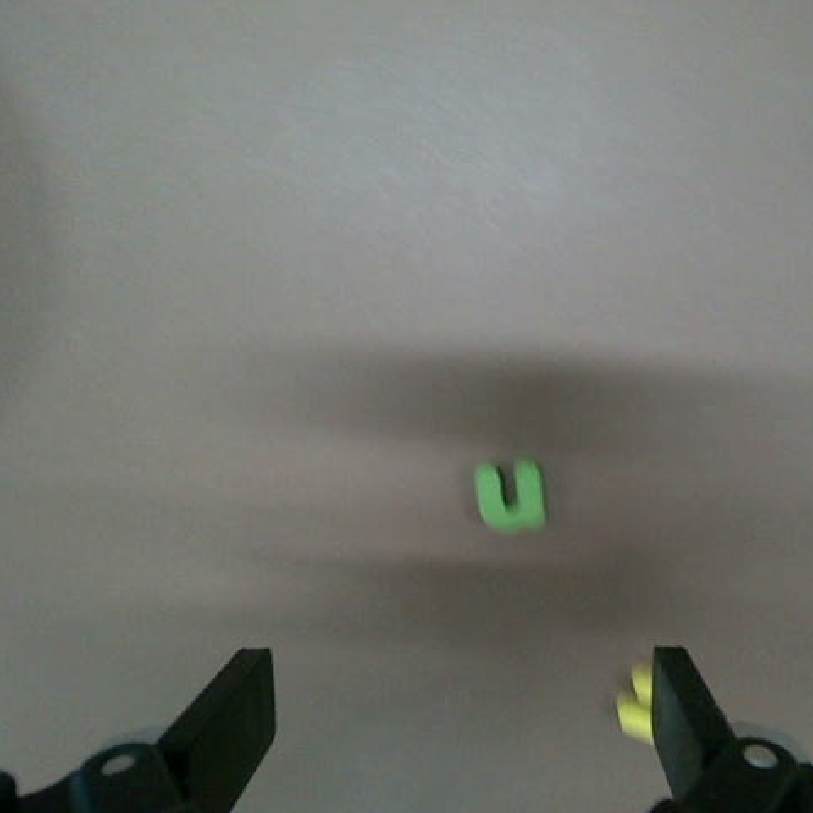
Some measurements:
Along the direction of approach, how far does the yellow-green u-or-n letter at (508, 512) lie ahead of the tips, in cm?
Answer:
8.4 cm
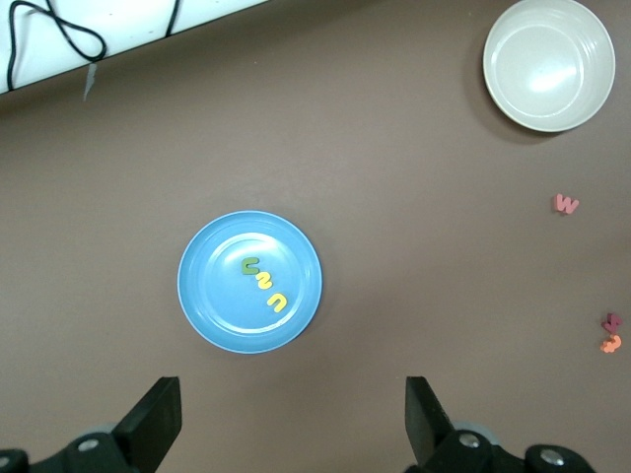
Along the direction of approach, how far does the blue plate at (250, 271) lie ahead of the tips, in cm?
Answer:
38.4 cm
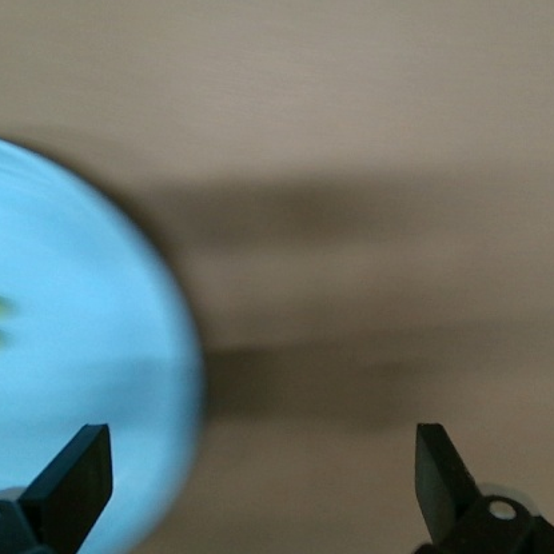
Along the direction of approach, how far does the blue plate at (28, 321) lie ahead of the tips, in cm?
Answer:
5.3 cm
